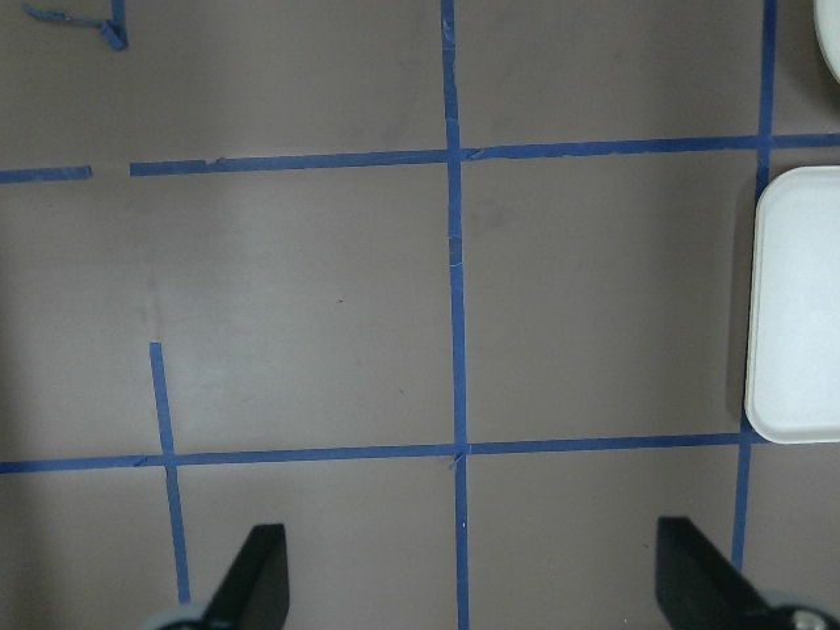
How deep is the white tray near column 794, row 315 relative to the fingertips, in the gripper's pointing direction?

Approx. 334 mm.

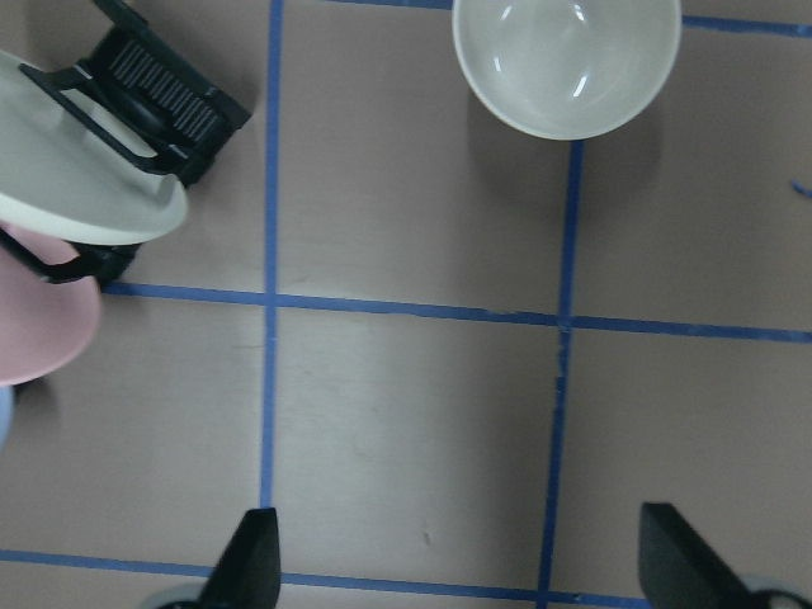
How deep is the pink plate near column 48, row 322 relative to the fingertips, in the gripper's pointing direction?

Approx. 259 mm.

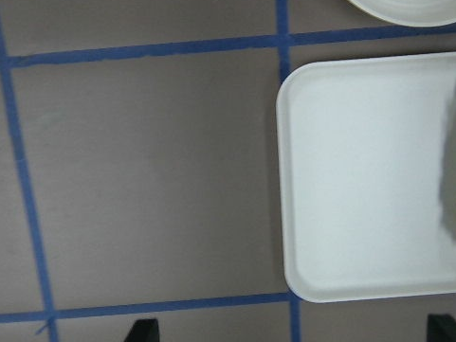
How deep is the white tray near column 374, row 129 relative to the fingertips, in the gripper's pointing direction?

Approx. 240 mm.

